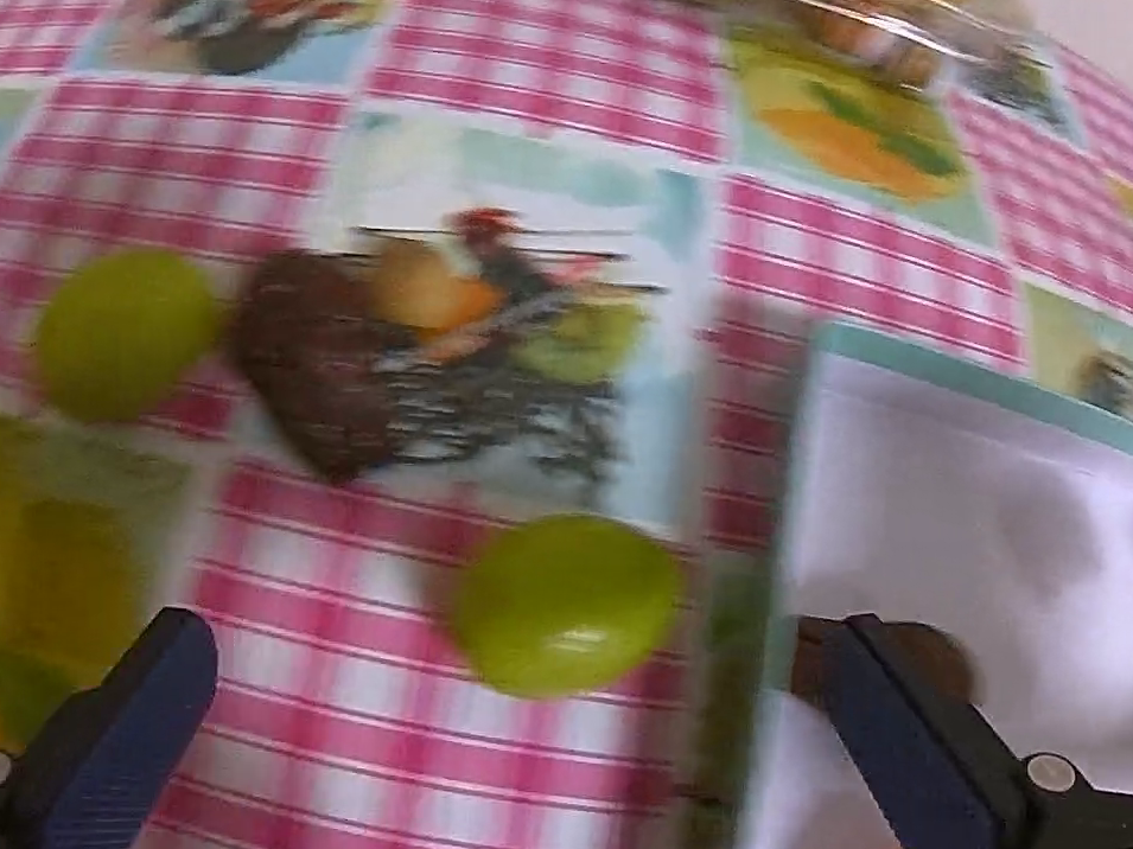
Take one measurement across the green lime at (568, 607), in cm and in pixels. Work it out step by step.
Real span ≈ 3.7 cm
Edge pixels: (548, 517), (587, 691)
Span in the image = √((587 - 548)² + (691 - 517)²) = 178 px
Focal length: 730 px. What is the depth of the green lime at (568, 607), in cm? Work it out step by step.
Distance = focal length · real span / span in the image = 730 · 3.7 / 178 = 15.2 cm
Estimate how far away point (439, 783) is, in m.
0.150
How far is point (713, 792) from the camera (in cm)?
15.5
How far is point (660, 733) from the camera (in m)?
0.161
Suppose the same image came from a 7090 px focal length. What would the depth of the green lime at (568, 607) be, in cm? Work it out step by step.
Distance = focal length · real span / span in the image = 7090 · 3.7 / 178 = 147.4 cm
